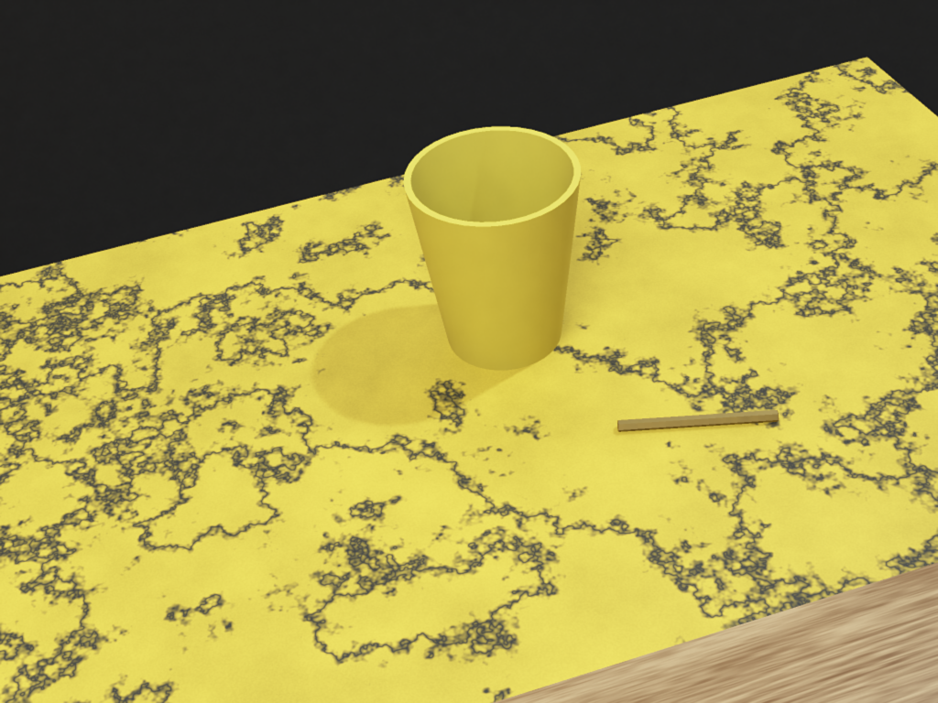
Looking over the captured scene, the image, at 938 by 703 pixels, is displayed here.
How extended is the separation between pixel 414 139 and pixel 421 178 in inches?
76.34

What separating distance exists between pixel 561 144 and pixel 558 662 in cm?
22.6

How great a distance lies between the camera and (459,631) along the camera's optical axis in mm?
531

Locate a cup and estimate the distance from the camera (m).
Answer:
(503,261), 0.589 m

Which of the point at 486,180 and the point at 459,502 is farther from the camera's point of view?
the point at 486,180

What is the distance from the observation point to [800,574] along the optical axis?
1.769 feet

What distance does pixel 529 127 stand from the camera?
2533 mm

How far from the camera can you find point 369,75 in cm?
271.8

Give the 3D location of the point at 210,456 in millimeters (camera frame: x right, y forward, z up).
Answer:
(-111, 613, -45)

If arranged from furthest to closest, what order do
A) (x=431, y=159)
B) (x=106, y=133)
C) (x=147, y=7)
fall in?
(x=147, y=7) > (x=106, y=133) > (x=431, y=159)

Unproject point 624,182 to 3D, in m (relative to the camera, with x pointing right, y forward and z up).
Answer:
(0.081, 0.745, 0.089)

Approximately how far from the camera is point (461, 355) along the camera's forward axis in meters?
0.646

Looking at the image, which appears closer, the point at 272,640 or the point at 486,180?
the point at 272,640

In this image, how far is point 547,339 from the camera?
0.637 m

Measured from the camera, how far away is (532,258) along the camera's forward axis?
0.593 m

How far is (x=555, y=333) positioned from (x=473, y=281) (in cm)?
6.0

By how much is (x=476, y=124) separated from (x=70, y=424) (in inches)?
77.97

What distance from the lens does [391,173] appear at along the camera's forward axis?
245.6 centimetres
